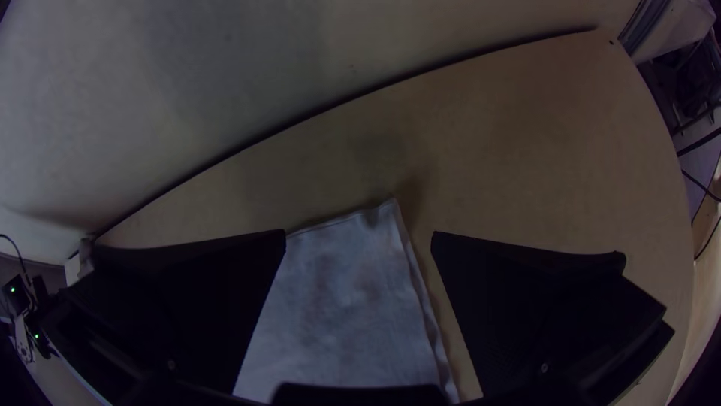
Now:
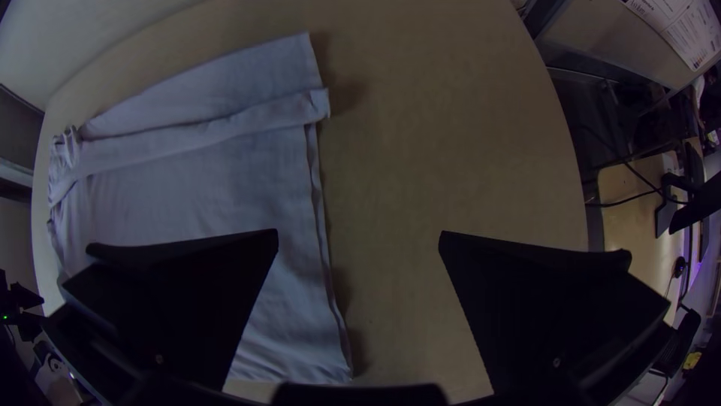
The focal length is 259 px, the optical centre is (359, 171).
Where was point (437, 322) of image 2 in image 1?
out of view
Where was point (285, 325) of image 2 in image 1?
out of view
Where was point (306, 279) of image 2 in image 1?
out of view
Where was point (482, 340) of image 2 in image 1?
on the gripper
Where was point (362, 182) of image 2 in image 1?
out of view
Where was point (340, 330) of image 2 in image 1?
out of view
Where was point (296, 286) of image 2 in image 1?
out of view
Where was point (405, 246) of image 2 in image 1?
out of view
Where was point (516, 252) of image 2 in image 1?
on the gripper
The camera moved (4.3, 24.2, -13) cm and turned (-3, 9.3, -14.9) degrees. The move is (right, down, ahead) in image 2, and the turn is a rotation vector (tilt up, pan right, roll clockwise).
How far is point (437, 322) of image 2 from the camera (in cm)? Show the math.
Match in image 1: out of view, so can't triangulate
Depth ≈ 21.3 cm
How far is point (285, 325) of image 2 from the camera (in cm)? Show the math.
Match in image 1: out of view, so can't triangulate
Depth ≈ 21.1 cm
